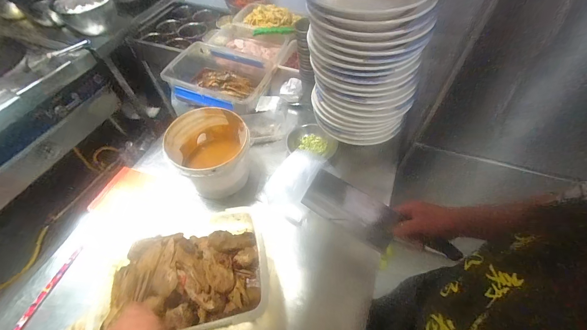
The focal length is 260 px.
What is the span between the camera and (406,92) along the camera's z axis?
0.690 metres

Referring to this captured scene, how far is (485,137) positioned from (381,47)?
424mm

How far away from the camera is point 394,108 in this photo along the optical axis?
2.311ft

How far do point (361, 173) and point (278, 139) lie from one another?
0.312 m

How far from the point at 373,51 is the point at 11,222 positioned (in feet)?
6.062

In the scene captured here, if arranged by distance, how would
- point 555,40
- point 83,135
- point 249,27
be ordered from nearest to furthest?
1. point 555,40
2. point 249,27
3. point 83,135

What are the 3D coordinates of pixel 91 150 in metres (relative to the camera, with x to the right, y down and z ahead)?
(-1.174, -0.084, 1.513)

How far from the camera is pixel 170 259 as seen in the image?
58.8cm

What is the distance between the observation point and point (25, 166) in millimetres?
1175

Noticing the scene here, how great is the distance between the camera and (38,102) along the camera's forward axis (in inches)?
44.55

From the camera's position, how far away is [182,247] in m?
0.591

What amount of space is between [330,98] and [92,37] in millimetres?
1278

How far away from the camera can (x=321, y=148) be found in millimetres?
875

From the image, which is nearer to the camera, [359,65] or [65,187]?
[359,65]

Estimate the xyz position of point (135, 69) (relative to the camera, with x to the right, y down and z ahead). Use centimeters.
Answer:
(-87.1, -52.6, 143.3)

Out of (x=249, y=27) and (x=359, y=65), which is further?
(x=249, y=27)

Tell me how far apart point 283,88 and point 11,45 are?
1199 millimetres

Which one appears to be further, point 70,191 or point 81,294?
point 70,191

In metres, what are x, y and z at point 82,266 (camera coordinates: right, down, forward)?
(-0.527, 0.252, 0.648)

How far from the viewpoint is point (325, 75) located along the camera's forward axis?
67.6 centimetres

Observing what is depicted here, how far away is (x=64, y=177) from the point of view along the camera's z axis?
1.442 meters

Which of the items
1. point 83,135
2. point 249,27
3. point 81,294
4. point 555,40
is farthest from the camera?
point 83,135

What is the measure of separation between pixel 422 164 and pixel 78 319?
1004 mm
